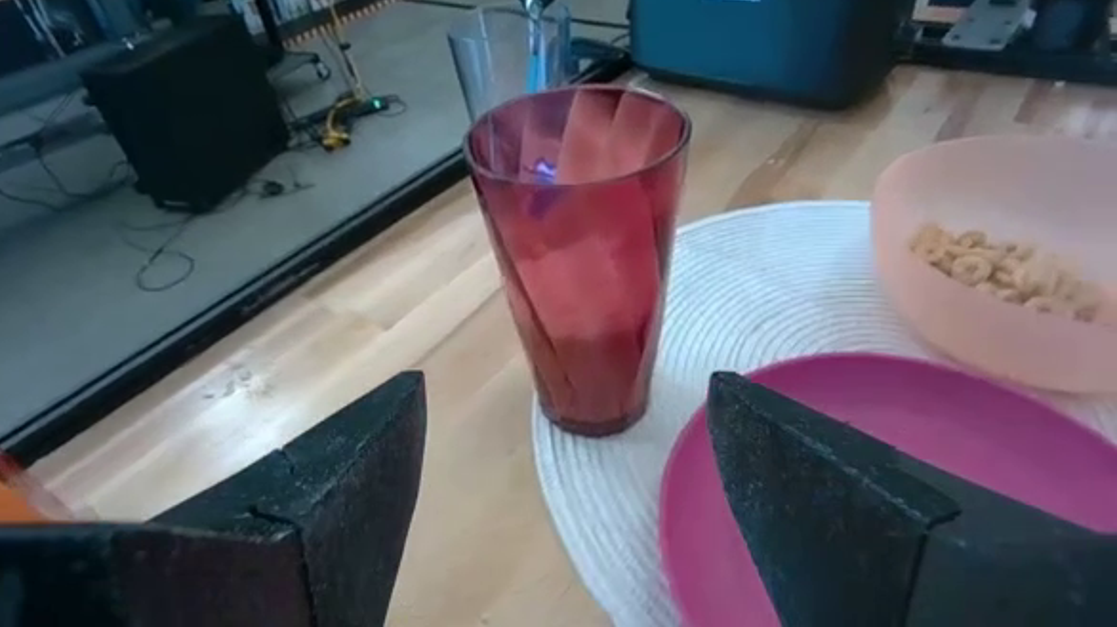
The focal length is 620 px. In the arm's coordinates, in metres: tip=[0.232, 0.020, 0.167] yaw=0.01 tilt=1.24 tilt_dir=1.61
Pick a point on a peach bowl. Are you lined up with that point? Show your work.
Peach bowl: at (1022, 187)
Where the gripper would land if it went straight down: below the picture
Gap right in the picture ≈ 0.288 m
Gap up in the picture ≈ 0.253 m
Picture right, in the arm's axes = (cos(yaw), sin(yaw)) = (cos(0.01), sin(0.01)) = (1.000, 0.010)
Picture up, in the arm's axes = (-sin(yaw), cos(yaw)) = (-0.010, 1.000)
Move = gap right × picture right + gap up × picture up = 0.288 × (1.000, 0.010) + 0.253 × (-0.010, 1.000) = (0.285, 0.256) m
New position = tip + move = (0.232, 0.020) + (0.285, 0.256) = (0.517, 0.276) m
Distance to move = √(0.285² + 0.256²) = 0.383 m
Lined up (within 0.02 m)? 0.383 ≥ 0.02, so no
